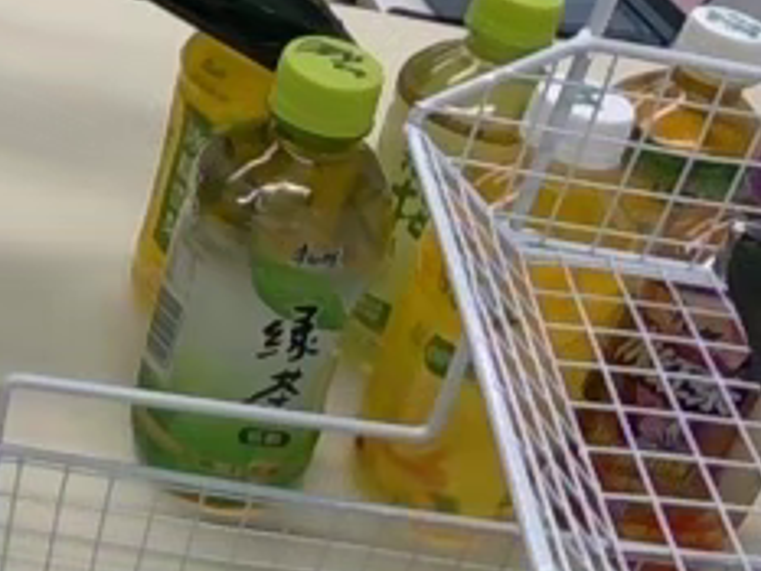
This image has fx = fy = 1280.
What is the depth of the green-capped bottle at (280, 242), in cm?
38.6
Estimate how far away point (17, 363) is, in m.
0.434
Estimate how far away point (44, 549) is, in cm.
36.8
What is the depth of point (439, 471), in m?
0.387
